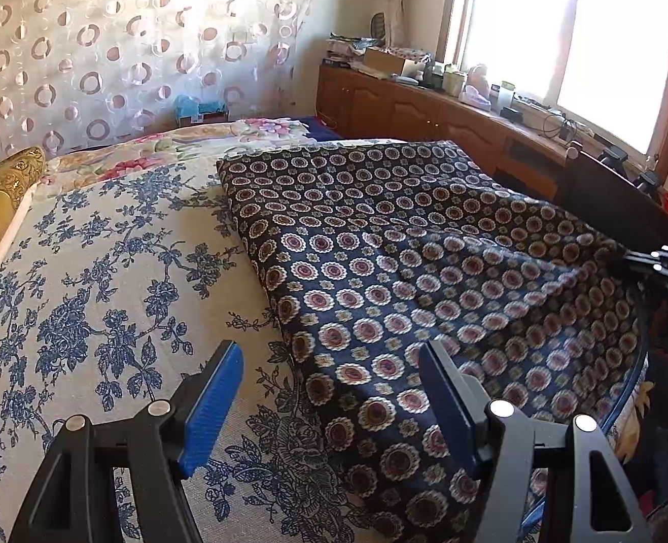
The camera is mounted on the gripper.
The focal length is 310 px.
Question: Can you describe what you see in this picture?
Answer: A dark cloth with round medallion patterns is spread over a bed with a floral cover, with a wooden cabinet beneath a bright window behind it and gripper fingers in the foreground.

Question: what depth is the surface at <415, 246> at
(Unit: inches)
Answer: 8.9 inches.

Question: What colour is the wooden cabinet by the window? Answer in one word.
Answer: Brown

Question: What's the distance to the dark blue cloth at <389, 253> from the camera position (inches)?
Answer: 8.6 inches.

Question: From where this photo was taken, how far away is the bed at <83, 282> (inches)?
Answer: 6.8 inches.

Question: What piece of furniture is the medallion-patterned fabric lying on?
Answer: A bed

